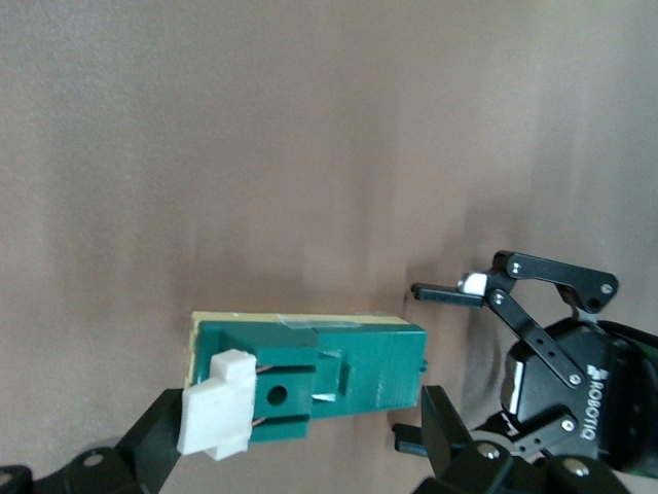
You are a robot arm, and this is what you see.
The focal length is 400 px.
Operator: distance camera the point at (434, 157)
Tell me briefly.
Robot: Close to 24 centimeters.
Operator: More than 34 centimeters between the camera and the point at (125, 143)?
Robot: No
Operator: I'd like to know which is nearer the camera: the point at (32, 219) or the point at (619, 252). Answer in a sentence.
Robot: The point at (32, 219) is closer.
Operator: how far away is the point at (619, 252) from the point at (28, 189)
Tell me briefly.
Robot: Approximately 42 centimeters.
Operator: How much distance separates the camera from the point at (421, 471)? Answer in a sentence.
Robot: I'd estimate 27 centimeters.
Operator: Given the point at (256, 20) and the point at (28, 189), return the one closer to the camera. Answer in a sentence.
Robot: That's the point at (28, 189).
